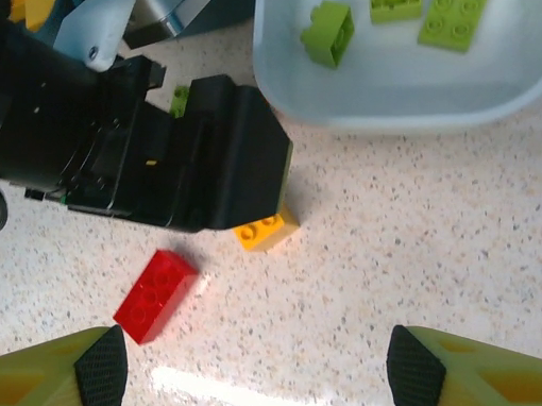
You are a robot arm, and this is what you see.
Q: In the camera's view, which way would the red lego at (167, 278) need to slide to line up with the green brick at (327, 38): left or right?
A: right
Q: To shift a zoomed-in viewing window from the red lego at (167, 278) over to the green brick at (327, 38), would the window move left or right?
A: right
